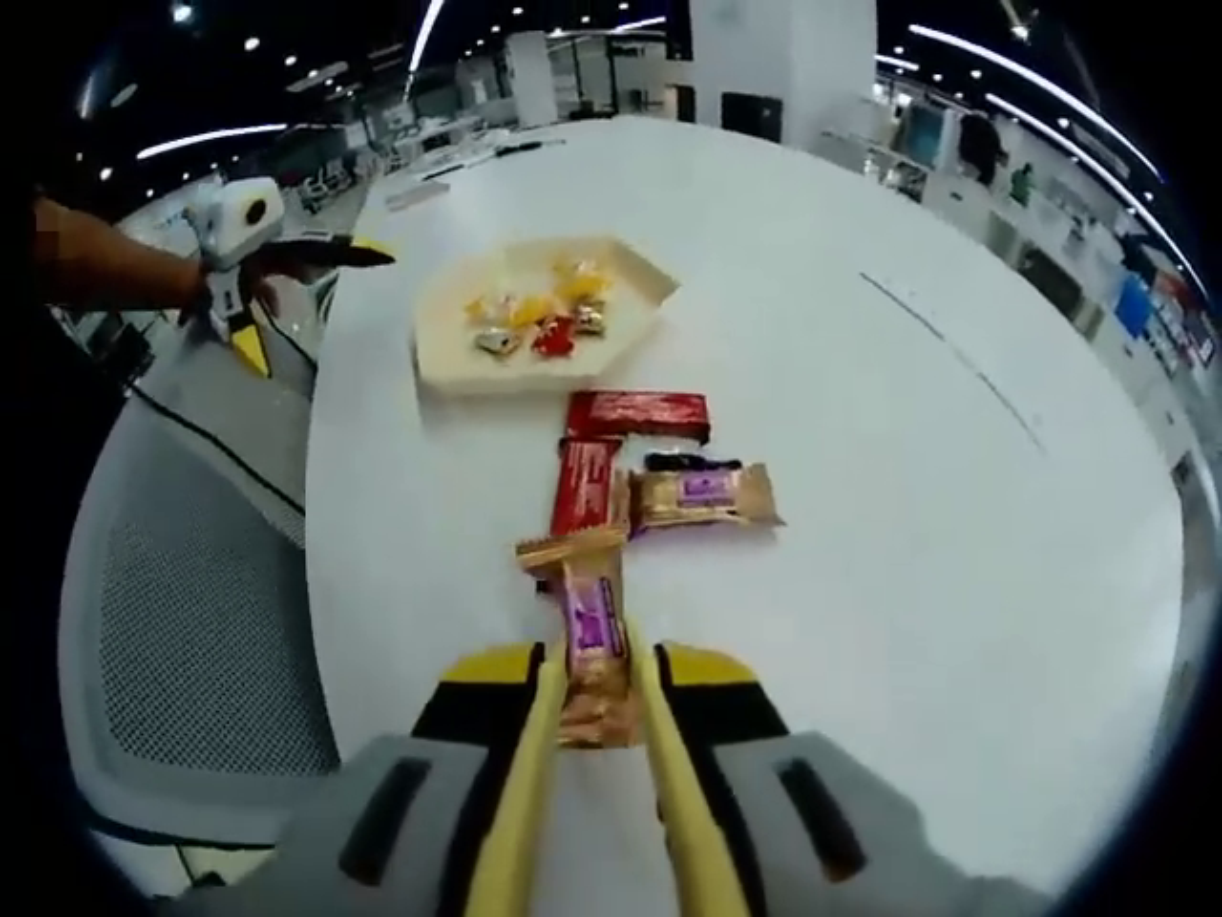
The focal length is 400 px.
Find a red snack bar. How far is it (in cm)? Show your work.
Position in the image: (596, 411)
Edges: (570, 412), (708, 418)
Apparent span = √((708 - 570)² + (418 - 412)²) = 138 px
Actual span ≈ 8.3 cm
Depth = focal length · actual span / apparent span = 400 · 8.3 / 138 = 24.1 cm
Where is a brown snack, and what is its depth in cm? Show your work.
Position in the image: (718, 495)
Edges: (705, 470), (707, 522)
Apparent span = √((707 - 705)² + (522 - 470)²) = 52 px
Actual span ≈ 2.6 cm
Depth = focal length · actual span / apparent span = 400 · 2.6 / 52 = 20.0 cm
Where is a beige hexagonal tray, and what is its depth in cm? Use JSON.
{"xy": [440, 362], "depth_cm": 28.3}
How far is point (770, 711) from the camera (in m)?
0.064
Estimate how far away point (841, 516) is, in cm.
19.7
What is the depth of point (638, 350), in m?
0.286
